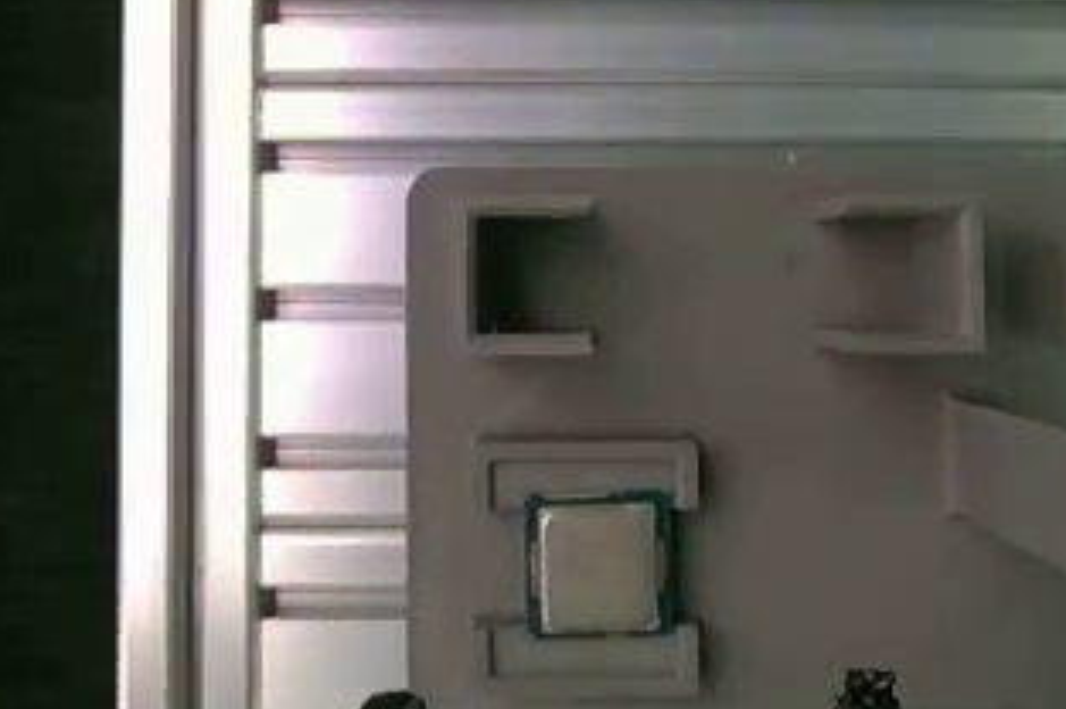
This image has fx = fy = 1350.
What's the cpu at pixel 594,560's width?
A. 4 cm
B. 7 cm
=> A. 4 cm
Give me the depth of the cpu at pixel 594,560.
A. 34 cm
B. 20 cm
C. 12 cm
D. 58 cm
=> A. 34 cm
